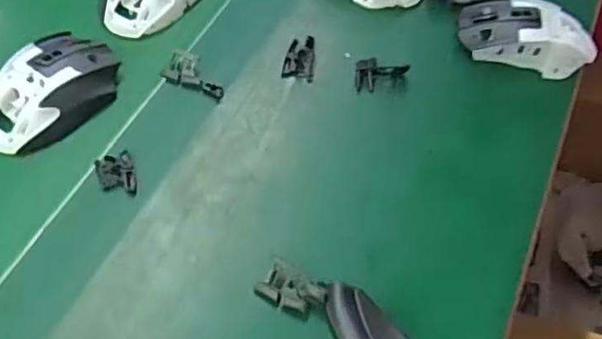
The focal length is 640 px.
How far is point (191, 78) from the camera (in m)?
0.51
